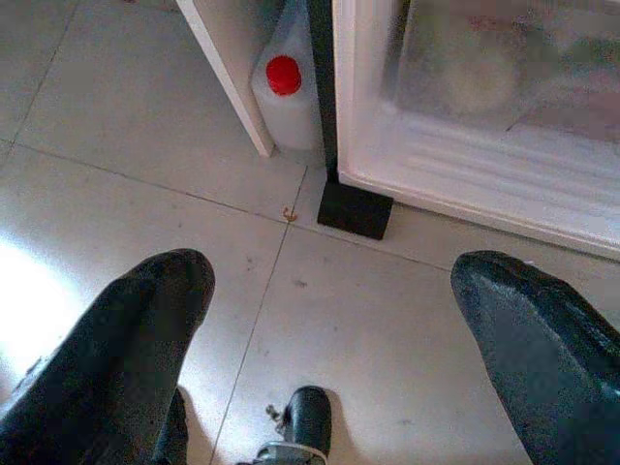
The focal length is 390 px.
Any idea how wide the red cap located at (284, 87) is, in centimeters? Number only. 4.0
